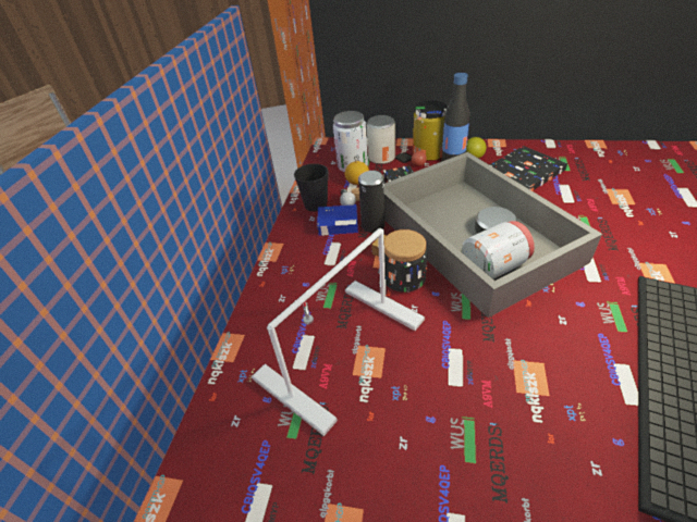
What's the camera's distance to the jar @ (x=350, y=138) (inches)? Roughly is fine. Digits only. 44
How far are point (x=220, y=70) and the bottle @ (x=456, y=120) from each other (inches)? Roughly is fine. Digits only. 23
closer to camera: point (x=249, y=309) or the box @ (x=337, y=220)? point (x=249, y=309)
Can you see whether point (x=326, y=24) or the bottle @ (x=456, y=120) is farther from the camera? point (x=326, y=24)
